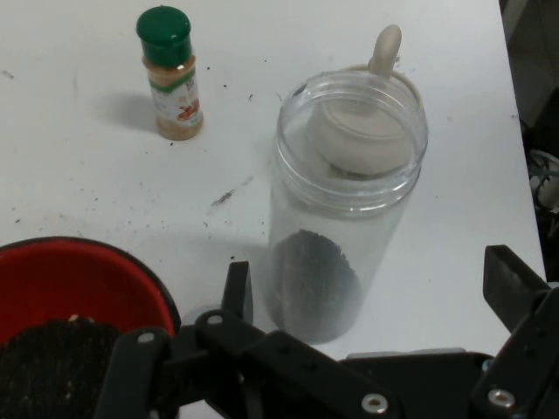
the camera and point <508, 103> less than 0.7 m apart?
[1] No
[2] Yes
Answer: [2]
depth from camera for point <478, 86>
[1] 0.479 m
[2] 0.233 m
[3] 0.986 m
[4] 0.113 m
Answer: [1]
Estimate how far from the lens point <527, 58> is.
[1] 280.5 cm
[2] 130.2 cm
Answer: [2]
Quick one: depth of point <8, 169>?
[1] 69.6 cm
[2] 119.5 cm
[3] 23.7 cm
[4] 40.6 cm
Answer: [4]
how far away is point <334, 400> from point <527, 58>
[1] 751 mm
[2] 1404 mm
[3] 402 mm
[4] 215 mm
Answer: [2]
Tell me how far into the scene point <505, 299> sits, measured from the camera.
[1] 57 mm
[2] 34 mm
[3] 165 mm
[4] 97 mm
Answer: [3]
